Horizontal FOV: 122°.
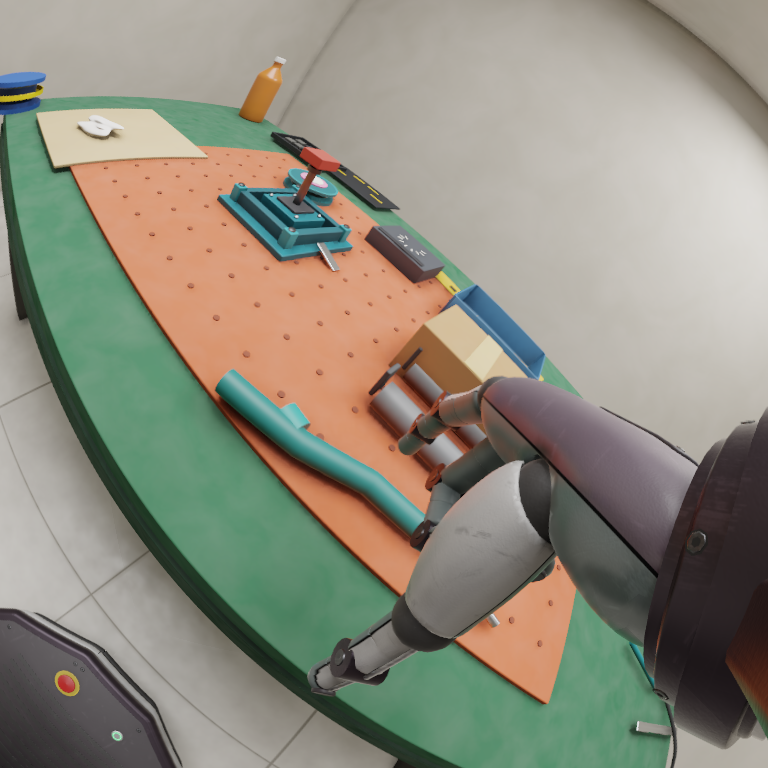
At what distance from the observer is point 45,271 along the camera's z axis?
0.249 metres

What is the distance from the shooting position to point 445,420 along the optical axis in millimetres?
175

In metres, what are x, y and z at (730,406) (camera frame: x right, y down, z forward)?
(2.035, 0.132, 1.409)

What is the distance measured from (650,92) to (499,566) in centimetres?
226.6

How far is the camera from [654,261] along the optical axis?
142.7 cm

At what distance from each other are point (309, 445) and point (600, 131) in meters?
2.057

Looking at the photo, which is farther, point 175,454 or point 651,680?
point 651,680

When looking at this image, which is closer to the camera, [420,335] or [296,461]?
[296,461]

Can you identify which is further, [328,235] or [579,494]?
[328,235]

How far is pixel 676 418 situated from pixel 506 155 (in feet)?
5.898

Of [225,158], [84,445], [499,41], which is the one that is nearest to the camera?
[84,445]

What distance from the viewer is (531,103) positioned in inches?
55.08

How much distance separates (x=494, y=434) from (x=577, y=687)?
0.456 m

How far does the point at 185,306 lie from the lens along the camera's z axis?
331 millimetres

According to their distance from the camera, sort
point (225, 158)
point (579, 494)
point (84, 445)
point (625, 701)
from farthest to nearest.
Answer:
point (225, 158) > point (625, 701) > point (84, 445) > point (579, 494)

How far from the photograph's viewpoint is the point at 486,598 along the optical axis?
7.6cm

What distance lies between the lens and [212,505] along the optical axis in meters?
0.242

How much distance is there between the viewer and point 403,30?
1.472 meters

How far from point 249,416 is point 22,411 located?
100.0cm

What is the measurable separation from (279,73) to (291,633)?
1.342 m

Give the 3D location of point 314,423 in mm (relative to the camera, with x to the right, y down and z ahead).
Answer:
(-67, 38, 338)

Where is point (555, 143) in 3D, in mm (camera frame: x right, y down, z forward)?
(902, -1265, 1444)

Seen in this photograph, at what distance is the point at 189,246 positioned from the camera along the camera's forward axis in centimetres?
38.8
